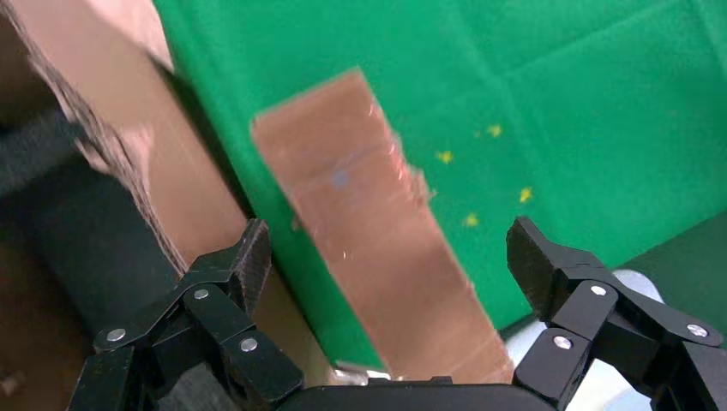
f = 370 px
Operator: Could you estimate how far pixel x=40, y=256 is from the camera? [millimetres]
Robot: 370 mm.
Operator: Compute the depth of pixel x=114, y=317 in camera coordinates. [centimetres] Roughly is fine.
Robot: Somewhere near 39 cm.
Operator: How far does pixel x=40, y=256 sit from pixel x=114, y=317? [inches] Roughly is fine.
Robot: Just about 4 in.
